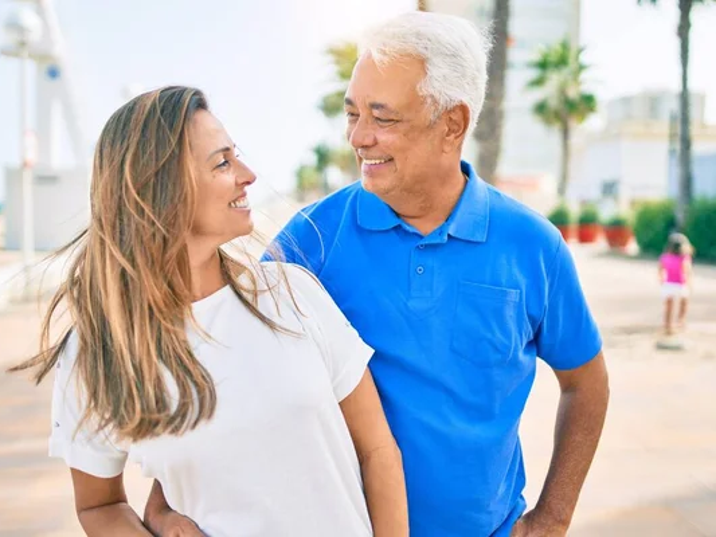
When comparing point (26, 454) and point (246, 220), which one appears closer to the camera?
point (246, 220)

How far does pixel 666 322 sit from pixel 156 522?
9.37 metres

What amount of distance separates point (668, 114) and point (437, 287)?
71.3m

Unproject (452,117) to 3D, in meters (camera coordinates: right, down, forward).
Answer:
(0.21, -0.33, 1.87)

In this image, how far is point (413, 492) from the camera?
1798 mm

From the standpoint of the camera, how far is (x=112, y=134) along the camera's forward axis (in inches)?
60.2

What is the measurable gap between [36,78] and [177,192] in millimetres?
25736

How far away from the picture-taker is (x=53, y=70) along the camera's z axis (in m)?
24.8

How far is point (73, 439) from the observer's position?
1498 mm

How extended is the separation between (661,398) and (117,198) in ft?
21.3

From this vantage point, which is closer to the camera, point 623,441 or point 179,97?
point 179,97

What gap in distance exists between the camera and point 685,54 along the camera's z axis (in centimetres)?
1863

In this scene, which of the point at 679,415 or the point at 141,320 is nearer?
the point at 141,320

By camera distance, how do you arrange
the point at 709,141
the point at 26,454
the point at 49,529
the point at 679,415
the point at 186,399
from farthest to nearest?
the point at 709,141, the point at 679,415, the point at 26,454, the point at 49,529, the point at 186,399

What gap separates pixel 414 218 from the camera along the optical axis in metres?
1.86

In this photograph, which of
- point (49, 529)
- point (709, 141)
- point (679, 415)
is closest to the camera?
point (49, 529)

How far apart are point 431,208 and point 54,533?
3.27m

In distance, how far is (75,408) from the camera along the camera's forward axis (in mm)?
1505

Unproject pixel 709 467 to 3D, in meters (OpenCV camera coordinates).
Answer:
(2.16, 1.23, 5.27)

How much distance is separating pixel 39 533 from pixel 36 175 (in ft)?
66.9

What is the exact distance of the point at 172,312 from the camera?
1.53 metres

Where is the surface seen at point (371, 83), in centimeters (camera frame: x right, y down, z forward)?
(3, -38, 179)

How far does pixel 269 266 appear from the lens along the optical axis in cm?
167
